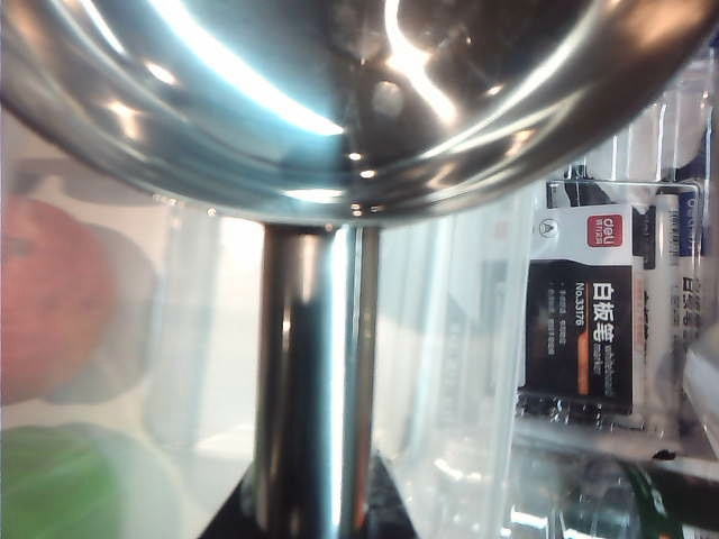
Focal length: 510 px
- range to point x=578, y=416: 20.0 cm
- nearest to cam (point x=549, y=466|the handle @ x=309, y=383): The handle @ x=309, y=383
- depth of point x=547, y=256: 21.2 cm
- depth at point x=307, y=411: 7.1 cm
